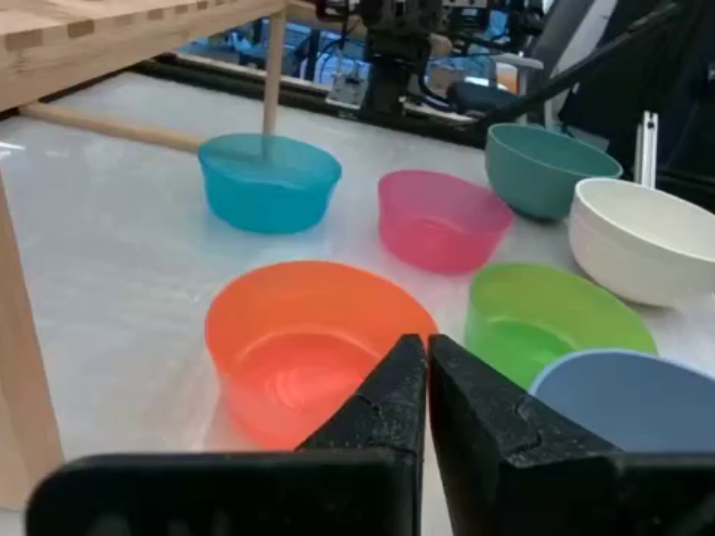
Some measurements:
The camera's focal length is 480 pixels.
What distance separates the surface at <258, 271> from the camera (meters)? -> Roughly 0.271 m.
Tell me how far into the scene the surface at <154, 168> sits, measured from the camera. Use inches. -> About 17.8 in from the camera.
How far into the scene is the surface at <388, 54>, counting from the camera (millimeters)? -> 646 mm from the camera.
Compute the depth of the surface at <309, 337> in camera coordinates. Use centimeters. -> Roughly 29.9 cm from the viewpoint.
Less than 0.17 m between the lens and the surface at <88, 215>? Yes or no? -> no
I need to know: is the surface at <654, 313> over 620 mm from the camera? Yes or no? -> no
